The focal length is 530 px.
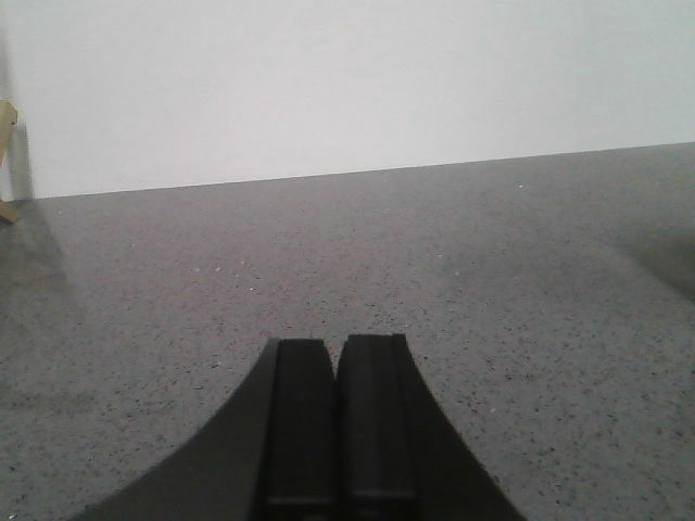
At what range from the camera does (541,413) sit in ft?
0.87

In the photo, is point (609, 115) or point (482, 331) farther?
point (609, 115)

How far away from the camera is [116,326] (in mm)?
369

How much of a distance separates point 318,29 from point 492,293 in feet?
1.33

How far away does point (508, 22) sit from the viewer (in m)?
0.64

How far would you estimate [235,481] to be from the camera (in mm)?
68

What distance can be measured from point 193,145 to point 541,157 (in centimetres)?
44.1

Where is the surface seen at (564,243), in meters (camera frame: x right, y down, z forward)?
(0.188, 0.005, 0.445)

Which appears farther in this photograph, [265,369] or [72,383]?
[72,383]

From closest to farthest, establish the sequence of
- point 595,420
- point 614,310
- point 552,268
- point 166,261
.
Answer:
1. point 595,420
2. point 614,310
3. point 552,268
4. point 166,261

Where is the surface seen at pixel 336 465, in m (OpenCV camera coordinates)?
(0.000, 0.033, 0.079)

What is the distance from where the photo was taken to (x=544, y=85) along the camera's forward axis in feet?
2.19

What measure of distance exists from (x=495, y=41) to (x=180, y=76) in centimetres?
37.9

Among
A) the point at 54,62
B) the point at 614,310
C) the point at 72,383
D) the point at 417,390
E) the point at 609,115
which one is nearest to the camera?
the point at 417,390

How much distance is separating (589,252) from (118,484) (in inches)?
14.30

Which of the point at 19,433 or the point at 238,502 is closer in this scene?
the point at 238,502

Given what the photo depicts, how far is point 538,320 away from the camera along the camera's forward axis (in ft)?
1.12

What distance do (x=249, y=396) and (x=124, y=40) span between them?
2.098ft

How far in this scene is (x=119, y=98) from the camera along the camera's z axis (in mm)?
652

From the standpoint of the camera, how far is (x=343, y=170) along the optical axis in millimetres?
697

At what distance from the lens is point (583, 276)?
15.43 inches

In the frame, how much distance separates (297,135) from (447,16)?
0.745 feet

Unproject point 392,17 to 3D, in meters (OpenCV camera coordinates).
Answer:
(0.066, -0.259, 0.632)
